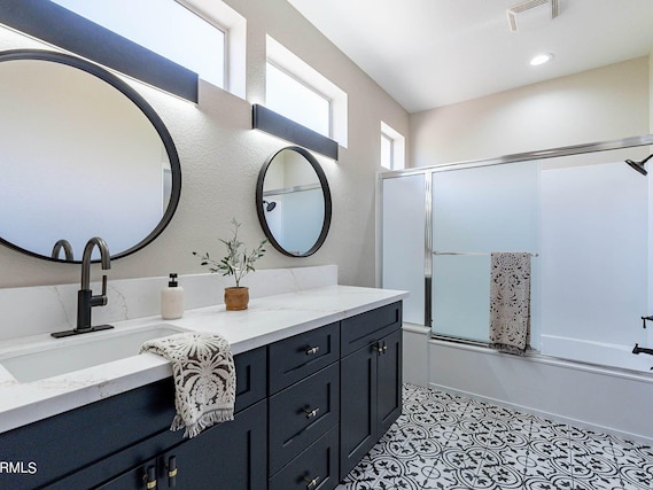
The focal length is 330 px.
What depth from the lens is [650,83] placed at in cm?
272

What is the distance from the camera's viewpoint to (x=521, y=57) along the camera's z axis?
274 centimetres

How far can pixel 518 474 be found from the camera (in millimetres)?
1729

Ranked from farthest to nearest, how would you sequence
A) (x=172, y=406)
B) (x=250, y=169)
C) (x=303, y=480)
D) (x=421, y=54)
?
1. (x=421, y=54)
2. (x=250, y=169)
3. (x=303, y=480)
4. (x=172, y=406)

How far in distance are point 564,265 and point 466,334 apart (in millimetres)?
1202

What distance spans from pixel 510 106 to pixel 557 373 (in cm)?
246

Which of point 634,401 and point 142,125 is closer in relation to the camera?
point 142,125

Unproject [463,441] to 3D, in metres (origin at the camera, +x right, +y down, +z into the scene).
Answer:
(0.82, 1.18, 2.02)

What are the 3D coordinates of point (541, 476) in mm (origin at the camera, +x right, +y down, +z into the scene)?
(1083, 1173, 1713)

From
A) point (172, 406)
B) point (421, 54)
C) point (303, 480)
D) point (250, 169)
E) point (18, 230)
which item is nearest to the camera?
point (172, 406)

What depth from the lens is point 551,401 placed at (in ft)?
7.67

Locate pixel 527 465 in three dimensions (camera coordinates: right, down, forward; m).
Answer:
(1.07, 1.17, 1.80)

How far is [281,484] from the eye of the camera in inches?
46.8

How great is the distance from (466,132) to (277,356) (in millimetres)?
3290

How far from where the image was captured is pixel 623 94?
283 cm

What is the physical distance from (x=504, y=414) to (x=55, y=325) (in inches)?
105

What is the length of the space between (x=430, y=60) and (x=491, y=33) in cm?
47

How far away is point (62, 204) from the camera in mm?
1151

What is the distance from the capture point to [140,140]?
4.47 ft

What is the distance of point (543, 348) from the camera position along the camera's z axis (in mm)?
2824

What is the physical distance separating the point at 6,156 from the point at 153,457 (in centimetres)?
100

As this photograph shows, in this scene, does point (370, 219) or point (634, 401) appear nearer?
point (634, 401)
